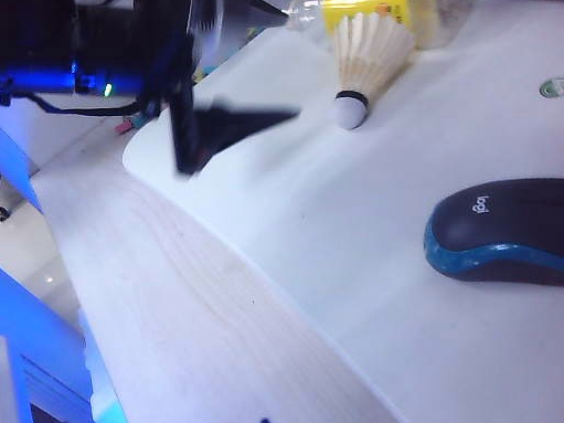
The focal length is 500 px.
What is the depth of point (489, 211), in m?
0.26
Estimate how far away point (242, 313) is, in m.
0.42
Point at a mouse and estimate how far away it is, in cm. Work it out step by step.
Location: (496, 230)
Opposite edges: (493, 182), (493, 281)
Apparent size = 281 - 182 = 99 px
Real size ≈ 5.2 cm
Depth = focal length · real size / apparent size = 500 · 5.2 / 99 = 26.3 cm
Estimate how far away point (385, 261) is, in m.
0.31
